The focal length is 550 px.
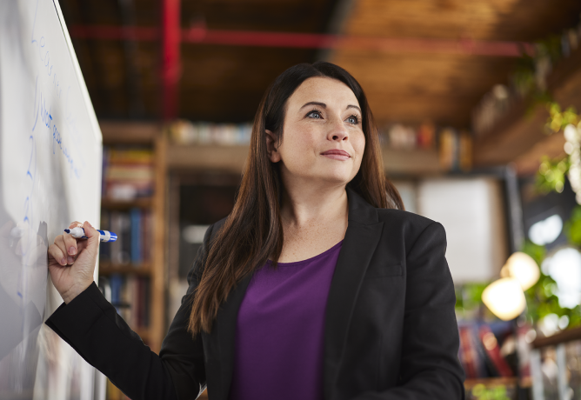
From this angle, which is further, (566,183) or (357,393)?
(566,183)

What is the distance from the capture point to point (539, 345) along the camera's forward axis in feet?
8.89

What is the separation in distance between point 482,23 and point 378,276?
3.91 m

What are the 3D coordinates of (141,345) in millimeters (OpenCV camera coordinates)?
(-305, 298, 1115)

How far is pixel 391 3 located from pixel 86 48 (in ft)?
10.0

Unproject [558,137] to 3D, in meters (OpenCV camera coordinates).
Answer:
(2.26, -0.52, 4.59)

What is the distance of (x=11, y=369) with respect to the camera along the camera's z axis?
2.50 ft

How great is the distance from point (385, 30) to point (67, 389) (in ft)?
12.4

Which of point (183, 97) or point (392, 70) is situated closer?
point (392, 70)

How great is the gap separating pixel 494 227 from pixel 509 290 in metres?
1.13

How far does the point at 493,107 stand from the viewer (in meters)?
5.13

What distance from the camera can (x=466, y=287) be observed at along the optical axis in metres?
4.92

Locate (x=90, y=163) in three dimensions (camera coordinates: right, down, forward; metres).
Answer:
(-0.54, -0.10, 1.46)

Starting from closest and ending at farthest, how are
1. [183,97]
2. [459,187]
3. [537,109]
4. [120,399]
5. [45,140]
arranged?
[45,140] → [120,399] → [537,109] → [459,187] → [183,97]

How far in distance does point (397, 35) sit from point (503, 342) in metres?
2.63

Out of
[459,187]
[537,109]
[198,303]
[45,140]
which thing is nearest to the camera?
[45,140]

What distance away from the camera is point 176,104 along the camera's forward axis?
6.22 metres

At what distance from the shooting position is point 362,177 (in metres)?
1.33

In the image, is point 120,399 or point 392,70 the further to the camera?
point 392,70

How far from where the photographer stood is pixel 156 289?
13.6 feet

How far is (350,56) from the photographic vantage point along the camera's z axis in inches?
178

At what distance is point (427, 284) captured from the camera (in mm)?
1000

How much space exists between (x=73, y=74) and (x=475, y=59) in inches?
172
